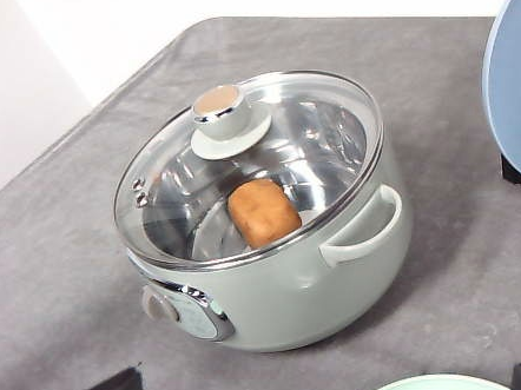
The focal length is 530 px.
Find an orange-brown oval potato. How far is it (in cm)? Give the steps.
Location: (263, 215)
Endpoints: (237, 228), (285, 196)
Apparent size = sqrt((285 - 237)^2 + (228 - 196)^2) = 58 px
Actual size: about 5.2 cm
Depth = focal length * actual size / apparent size = 530 * 5.2 / 58 = 47.5 cm
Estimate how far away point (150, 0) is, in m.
1.11
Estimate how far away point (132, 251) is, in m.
0.42
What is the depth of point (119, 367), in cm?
52.9
